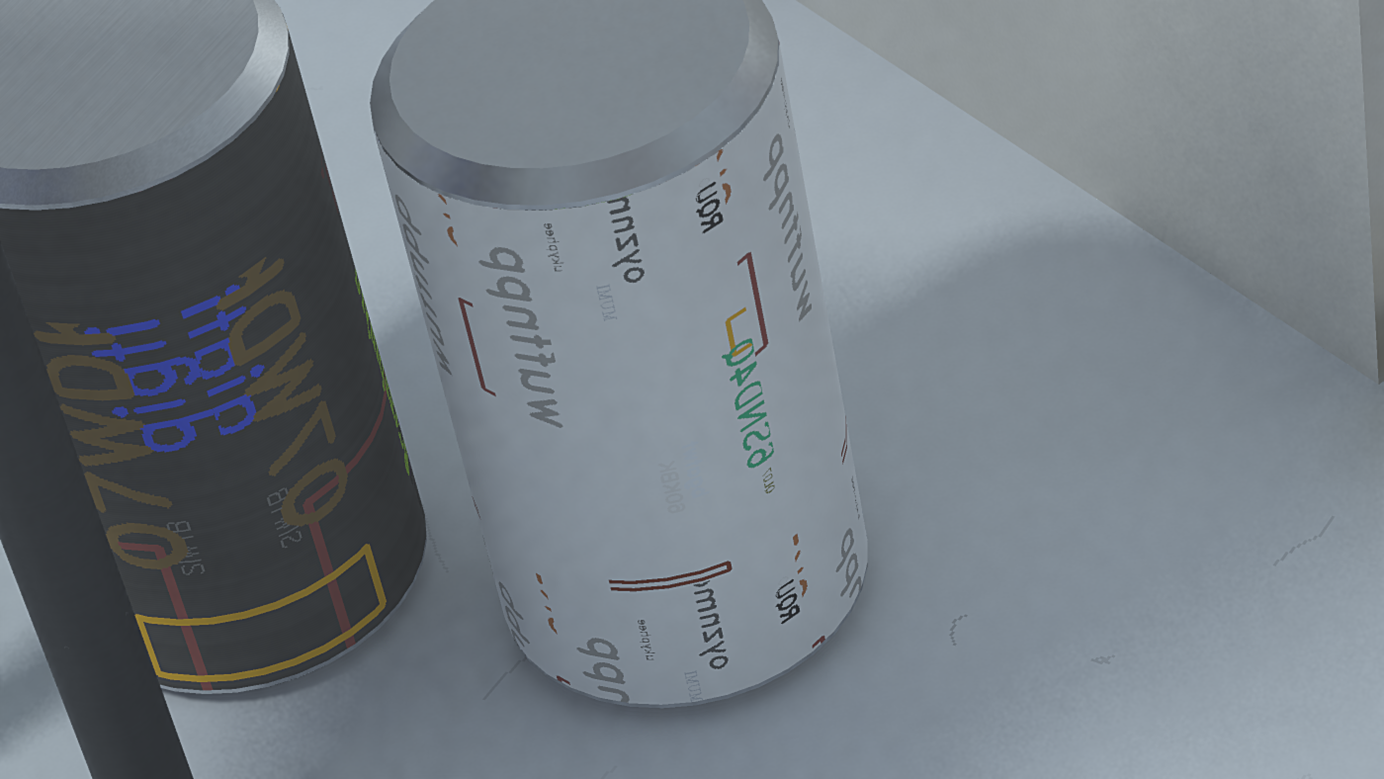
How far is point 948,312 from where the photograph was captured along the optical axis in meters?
0.748

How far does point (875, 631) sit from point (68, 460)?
158mm

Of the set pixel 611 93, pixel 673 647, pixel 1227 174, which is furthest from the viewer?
pixel 1227 174

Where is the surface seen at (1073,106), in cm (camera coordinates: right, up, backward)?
(7.3, 5.4, -75.5)

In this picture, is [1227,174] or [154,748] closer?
[154,748]

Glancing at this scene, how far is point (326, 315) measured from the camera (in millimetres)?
663

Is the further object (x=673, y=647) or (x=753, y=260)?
(x=673, y=647)

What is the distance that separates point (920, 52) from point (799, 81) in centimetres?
2.8

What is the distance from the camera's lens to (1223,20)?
27.35 inches

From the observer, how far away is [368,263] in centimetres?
78.6

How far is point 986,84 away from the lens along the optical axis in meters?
0.779

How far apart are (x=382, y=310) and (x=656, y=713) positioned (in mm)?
128

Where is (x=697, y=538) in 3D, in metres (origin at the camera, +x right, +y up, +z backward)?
(0.001, -0.025, -0.652)

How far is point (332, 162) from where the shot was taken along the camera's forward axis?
81.2cm

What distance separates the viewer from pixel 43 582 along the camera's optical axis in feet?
2.005

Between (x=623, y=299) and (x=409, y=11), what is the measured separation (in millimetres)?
246

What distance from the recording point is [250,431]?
660 millimetres
